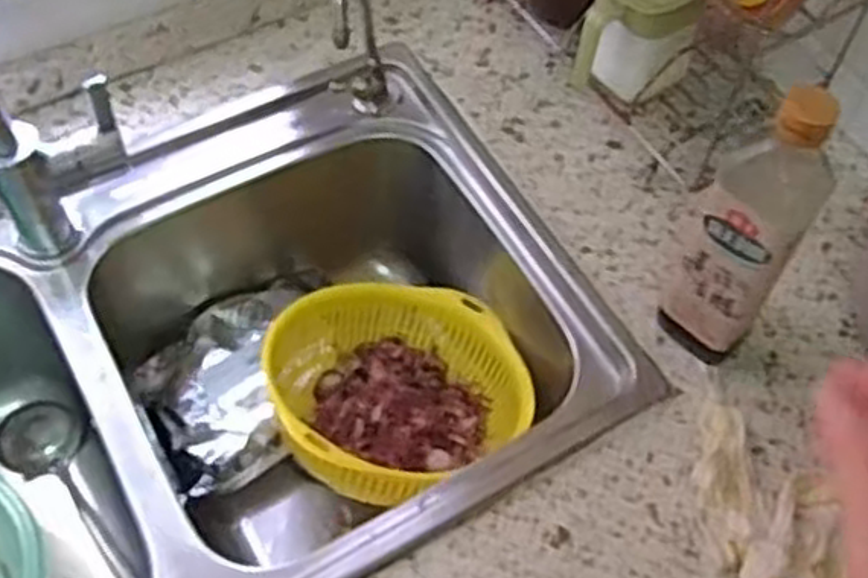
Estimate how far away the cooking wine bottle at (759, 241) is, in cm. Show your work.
Endpoints: (826, 88), (678, 340)
Real span ≈ 18.9 cm
Span in pixels = √((826 - 678)² + (340 - 88)²) = 292 px
Focal length ≈ 1010 px
Distance from the camera = focal length × real span / span in pixels = 1010 × 18.9 / 292 = 65.4 cm
